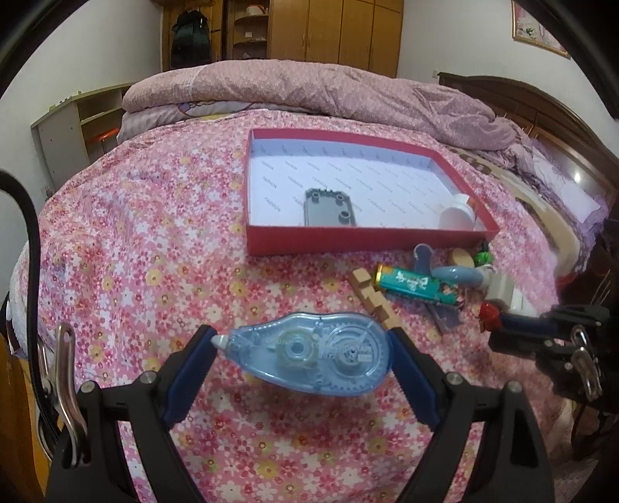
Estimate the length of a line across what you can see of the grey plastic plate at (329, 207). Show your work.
True span: about 4.7 cm
Opposite edges: (303, 207), (352, 207)
Apparent span = 352 - 303 = 49 px
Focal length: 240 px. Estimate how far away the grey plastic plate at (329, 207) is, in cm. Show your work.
Depth = focal length * true span / apparent span = 240 * 4.7 / 49 = 23.0 cm
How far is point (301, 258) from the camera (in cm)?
18.6
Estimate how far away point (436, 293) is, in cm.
15.9
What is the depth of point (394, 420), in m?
0.119
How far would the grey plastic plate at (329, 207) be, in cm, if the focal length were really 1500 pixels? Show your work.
Depth = focal length * true span / apparent span = 1500 * 4.7 / 49 = 143.9 cm
